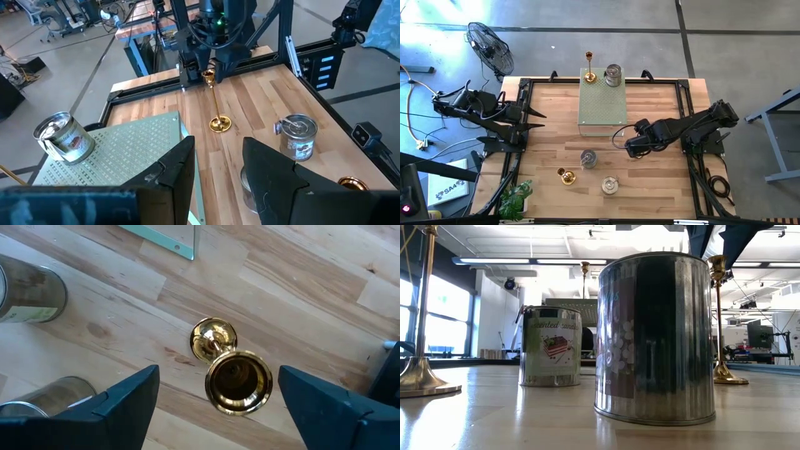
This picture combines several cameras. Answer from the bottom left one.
What's the camera depth reading for the gold holder at <238, 381>?
A. 0.38 metres
B. 0.73 metres
C. 0.11 metres
D. 0.20 metres
=> C. 0.11 metres
